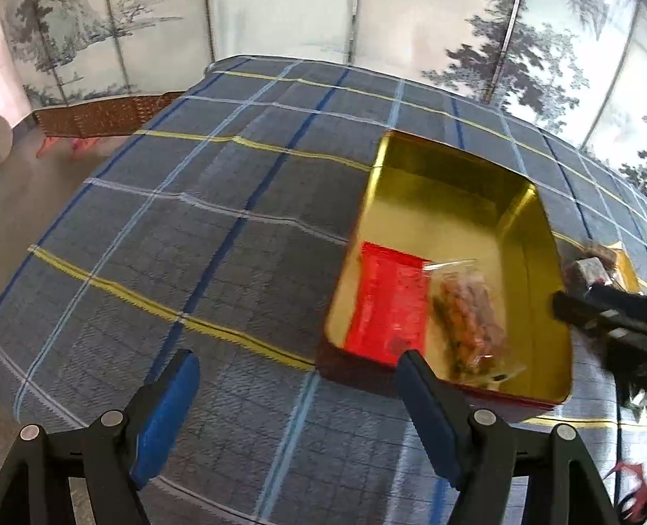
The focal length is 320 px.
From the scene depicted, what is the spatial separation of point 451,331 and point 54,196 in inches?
69.91

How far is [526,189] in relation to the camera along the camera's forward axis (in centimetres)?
27.5

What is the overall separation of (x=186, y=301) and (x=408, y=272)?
0.542 feet

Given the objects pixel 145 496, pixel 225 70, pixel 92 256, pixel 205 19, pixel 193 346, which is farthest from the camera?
pixel 205 19

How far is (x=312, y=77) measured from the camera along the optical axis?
0.476m

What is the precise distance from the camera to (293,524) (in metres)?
0.131

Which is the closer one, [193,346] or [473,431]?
[473,431]

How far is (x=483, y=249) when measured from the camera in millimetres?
272

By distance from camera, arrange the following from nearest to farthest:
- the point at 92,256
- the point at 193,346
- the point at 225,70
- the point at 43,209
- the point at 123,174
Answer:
the point at 193,346 < the point at 92,256 < the point at 123,174 < the point at 225,70 < the point at 43,209

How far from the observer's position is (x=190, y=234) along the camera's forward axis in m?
0.251

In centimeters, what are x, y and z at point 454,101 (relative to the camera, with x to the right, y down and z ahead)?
(24.5, -29.5, 48.8)

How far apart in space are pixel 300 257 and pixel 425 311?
103 mm

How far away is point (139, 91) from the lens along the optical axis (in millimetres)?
1083

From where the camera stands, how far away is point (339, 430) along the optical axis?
0.172 m

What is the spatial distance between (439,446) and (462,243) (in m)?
0.235

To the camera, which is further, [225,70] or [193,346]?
[225,70]

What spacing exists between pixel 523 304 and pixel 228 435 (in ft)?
0.842

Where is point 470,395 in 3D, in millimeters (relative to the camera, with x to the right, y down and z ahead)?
(83, 73, 150)

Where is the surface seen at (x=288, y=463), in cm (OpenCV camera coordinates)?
(-1.9, 11.7, 15.6)

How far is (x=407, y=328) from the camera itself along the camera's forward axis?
0.662 feet

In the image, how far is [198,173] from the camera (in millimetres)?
300

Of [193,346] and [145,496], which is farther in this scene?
[193,346]

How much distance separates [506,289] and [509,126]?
1.295 feet
